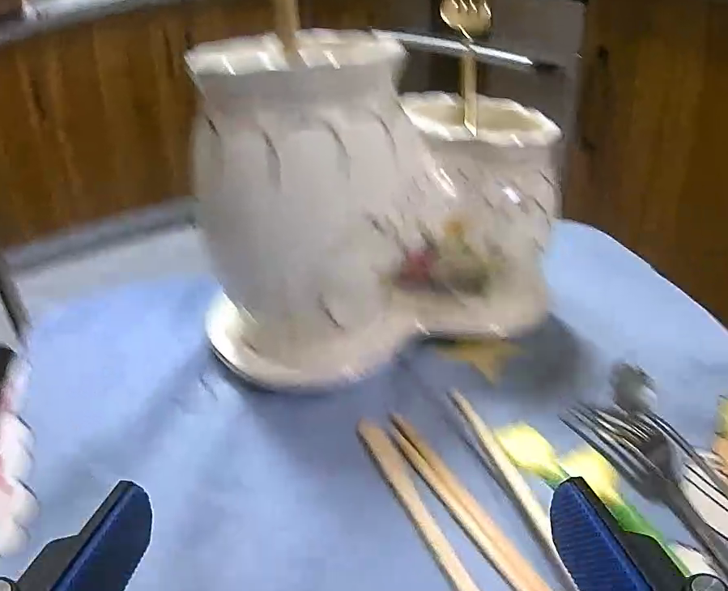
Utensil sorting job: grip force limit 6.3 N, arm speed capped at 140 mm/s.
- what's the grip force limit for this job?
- 6.3 N
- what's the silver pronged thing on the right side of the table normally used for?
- eating food
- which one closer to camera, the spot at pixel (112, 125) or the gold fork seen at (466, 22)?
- the gold fork seen at (466, 22)
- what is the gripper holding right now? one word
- nothing
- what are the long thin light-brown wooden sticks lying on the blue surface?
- chopsticks
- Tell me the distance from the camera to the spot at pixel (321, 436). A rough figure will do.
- 0.21 m
